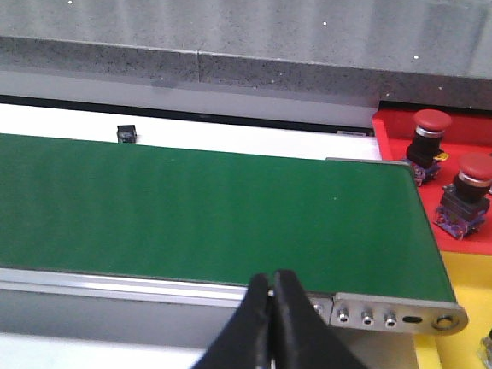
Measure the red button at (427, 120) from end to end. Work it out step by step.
Real span: about 3.6 cm
Opposite edges: (414, 120), (451, 120)
Span in the image = 451 - 414 = 37 px
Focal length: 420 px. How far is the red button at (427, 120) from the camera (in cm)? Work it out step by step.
Distance = focal length * real span / span in the image = 420 * 3.6 / 37 = 40.9 cm
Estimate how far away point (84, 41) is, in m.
0.500
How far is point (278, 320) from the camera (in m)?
0.088
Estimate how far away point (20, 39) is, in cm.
50.3
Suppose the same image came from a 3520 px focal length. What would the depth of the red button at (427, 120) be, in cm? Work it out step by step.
Distance = focal length * real span / span in the image = 3520 * 3.6 / 37 = 342.5 cm
